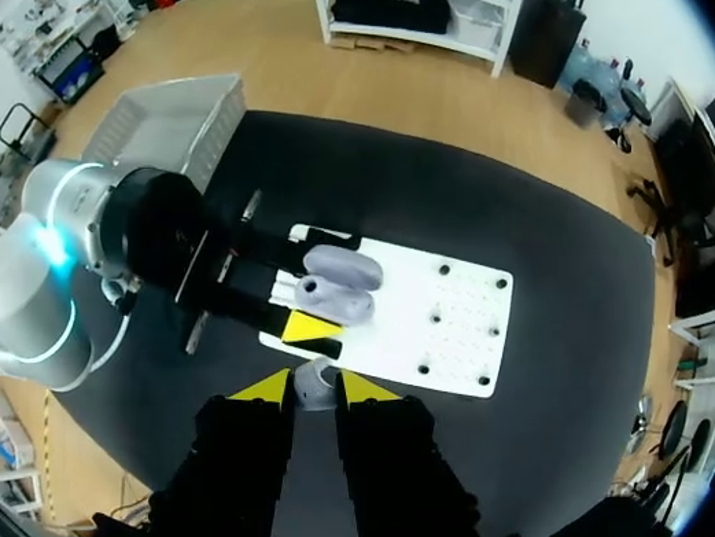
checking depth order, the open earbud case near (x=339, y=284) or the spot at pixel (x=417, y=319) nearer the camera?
open earbud case near (x=339, y=284)
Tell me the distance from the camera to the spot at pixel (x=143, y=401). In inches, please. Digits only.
12.1
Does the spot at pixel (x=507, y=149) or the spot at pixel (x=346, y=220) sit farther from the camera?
spot at pixel (x=507, y=149)
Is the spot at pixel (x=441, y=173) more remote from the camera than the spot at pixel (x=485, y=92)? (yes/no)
no
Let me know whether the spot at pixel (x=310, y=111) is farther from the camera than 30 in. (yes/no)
yes
